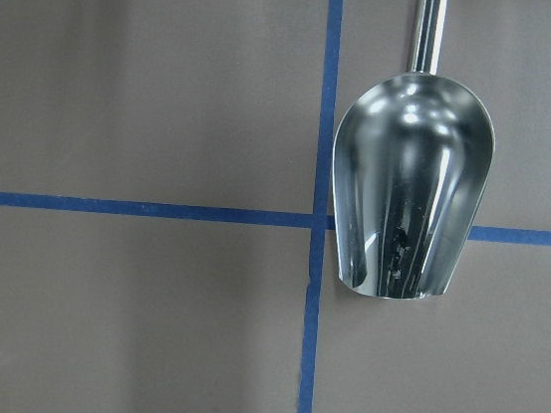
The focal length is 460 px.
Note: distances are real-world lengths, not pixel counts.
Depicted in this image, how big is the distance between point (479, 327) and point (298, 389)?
13.3cm

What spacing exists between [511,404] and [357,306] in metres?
0.12

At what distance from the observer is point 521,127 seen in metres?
0.32

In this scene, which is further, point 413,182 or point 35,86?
point 35,86

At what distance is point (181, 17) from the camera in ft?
1.10

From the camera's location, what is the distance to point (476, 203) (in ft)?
0.94

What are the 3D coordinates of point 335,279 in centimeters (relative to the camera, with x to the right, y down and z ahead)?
(4.2, 5.1, 32.5)

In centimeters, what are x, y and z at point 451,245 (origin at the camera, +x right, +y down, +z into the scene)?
(11.2, 2.5, 29.4)

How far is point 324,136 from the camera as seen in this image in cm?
32.8

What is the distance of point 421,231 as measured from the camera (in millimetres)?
294

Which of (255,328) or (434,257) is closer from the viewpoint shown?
(434,257)

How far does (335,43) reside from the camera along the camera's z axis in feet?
1.08

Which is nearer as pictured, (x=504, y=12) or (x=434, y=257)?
(x=434, y=257)

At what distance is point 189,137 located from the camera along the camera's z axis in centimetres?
33.2

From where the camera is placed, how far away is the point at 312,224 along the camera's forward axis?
0.33 metres

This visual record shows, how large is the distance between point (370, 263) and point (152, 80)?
0.20 meters

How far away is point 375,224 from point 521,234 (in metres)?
0.11

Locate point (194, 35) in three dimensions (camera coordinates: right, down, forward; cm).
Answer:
(-5.8, -12.4, 33.4)

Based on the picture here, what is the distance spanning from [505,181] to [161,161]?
0.24 m

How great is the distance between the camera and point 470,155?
0.28 metres

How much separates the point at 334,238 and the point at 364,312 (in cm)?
5.6
